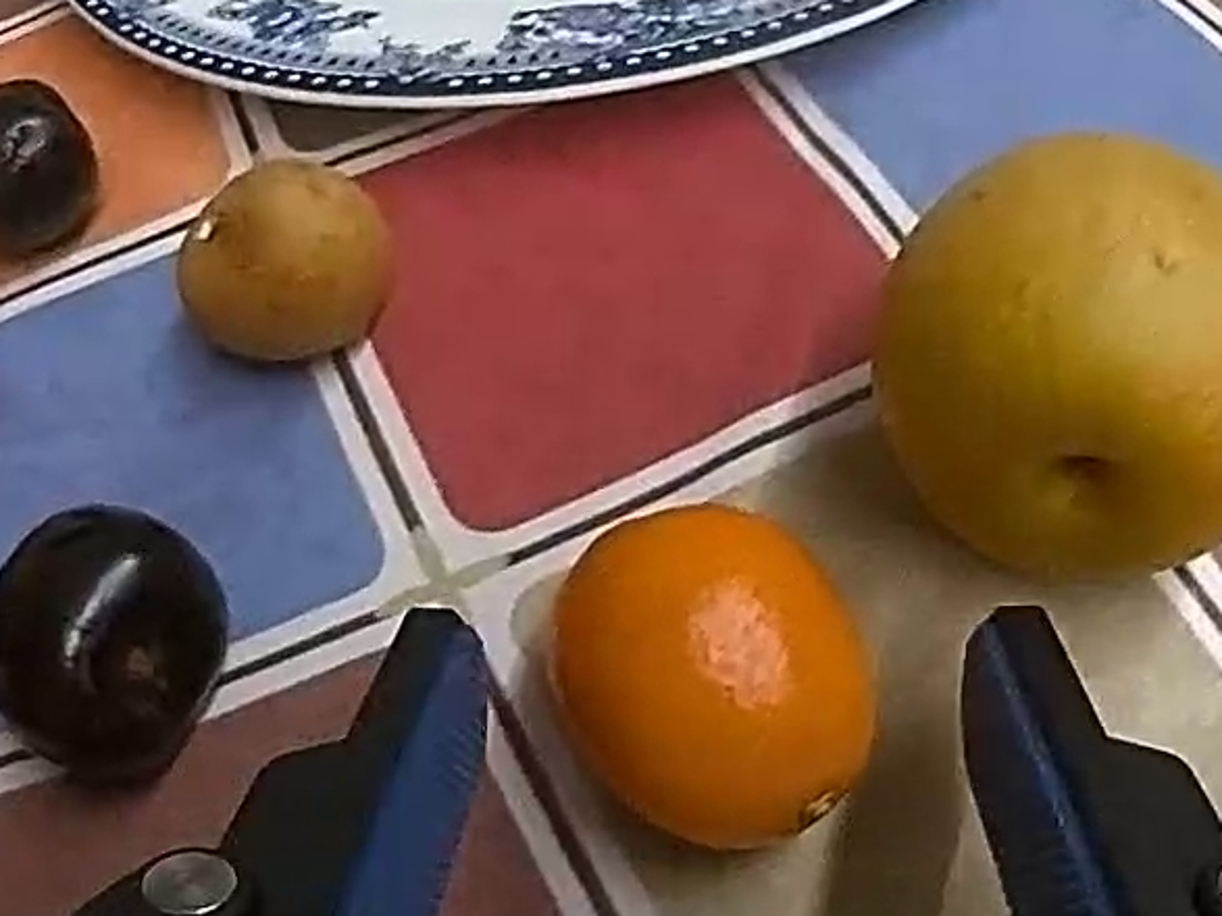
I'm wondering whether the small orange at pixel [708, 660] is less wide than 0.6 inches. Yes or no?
No
